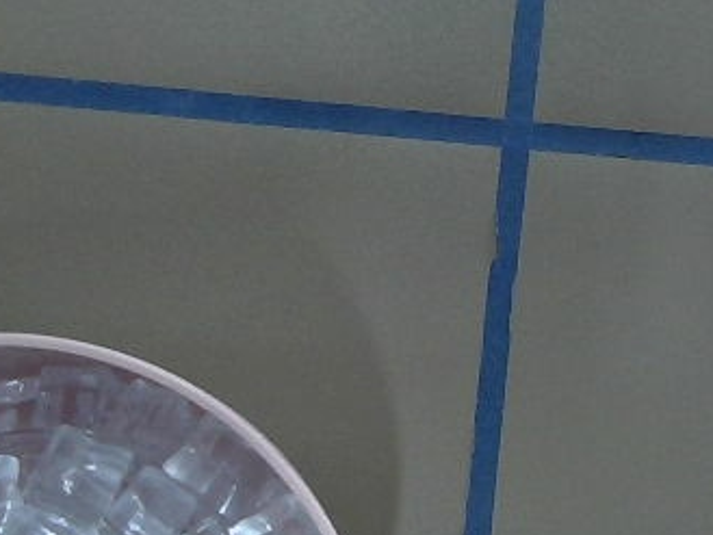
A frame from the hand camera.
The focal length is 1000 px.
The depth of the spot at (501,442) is 357 mm.
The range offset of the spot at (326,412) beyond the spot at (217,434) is 53 mm.
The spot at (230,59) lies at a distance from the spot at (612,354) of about 173 mm.
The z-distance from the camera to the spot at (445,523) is 358 mm.
